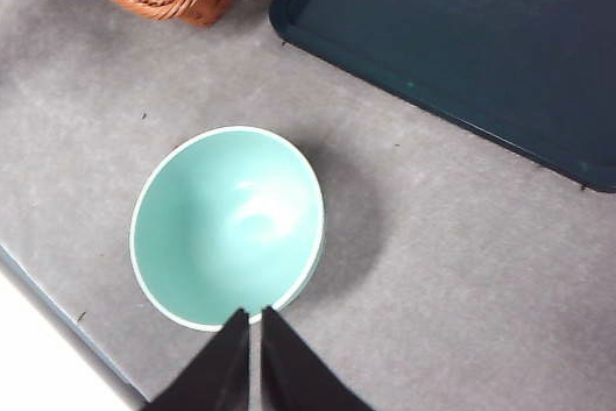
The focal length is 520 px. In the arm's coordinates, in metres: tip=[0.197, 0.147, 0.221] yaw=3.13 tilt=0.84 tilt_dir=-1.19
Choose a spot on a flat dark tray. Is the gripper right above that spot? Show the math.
Flat dark tray: at (476, 26)
Going straight down, the gripper lands at: (393, 378)
Gap right in the image ~ 0.074 m
Gap up in the image ~ 0.209 m
Image right, in the arm's axes = (cos(yaw), sin(yaw)) = (cos(3.13), sin(3.13)) = (-1.000, 0.012)
Image up, in the arm's axes = (-sin(yaw), cos(yaw)) = (-0.012, -1.000)
Move = gap right * image right + gap up * image up = 0.074 * (-1.000, 0.012) + 0.209 * (-0.012, -1.000) = (-0.077, -0.208) m
New position = tip + move = (0.197, 0.147) + (-0.077, -0.208) = (0.120, -0.061) m
Length of the move = sqrt((-0.077)**2 + (-0.208)**2) = 0.222 m
Lined up (within 0.02 m)? 0.222 >= 0.02, so no
